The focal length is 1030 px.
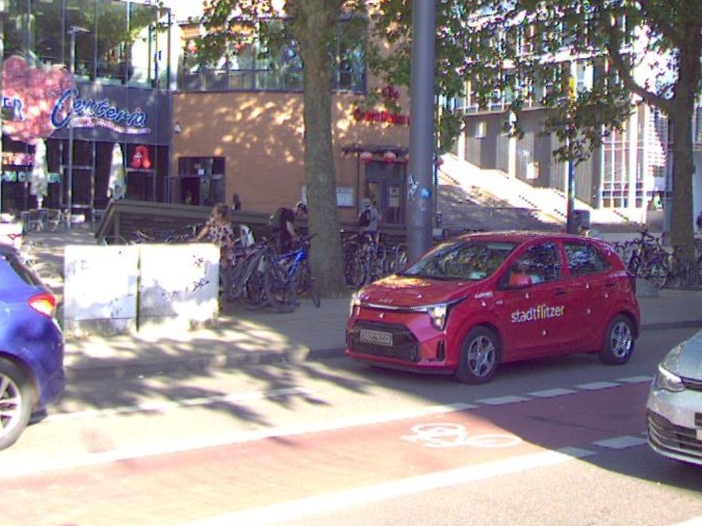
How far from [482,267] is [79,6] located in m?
41.0

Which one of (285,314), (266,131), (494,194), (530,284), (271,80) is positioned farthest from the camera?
(494,194)

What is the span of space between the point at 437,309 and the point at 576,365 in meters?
2.16

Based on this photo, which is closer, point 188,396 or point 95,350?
point 188,396

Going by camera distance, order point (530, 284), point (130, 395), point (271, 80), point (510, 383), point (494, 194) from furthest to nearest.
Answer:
point (494, 194) → point (271, 80) → point (530, 284) → point (510, 383) → point (130, 395)

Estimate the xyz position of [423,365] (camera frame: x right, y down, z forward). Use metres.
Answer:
(0.71, 0.96, 10.17)

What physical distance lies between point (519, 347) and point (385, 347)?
138cm

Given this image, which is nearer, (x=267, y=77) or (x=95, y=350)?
(x=95, y=350)

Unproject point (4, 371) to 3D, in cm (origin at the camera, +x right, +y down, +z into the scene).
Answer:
(-231, 70, 686)

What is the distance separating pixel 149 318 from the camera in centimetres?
1244

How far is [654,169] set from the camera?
7226 cm

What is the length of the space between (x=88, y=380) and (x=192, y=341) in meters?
2.04

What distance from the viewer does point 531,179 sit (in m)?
79.0

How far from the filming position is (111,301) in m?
12.1

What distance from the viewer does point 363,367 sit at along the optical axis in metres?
11.0

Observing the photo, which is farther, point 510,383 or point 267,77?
point 267,77

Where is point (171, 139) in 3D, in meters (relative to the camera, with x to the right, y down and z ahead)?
(-8.13, -5.36, 46.25)

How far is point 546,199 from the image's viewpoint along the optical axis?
71895 mm

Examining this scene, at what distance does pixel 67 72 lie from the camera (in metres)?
43.0

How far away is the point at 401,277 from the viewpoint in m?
10.9

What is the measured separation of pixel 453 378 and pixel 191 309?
13.0 feet

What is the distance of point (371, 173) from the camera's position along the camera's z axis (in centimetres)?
4964

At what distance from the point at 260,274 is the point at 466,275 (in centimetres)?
623
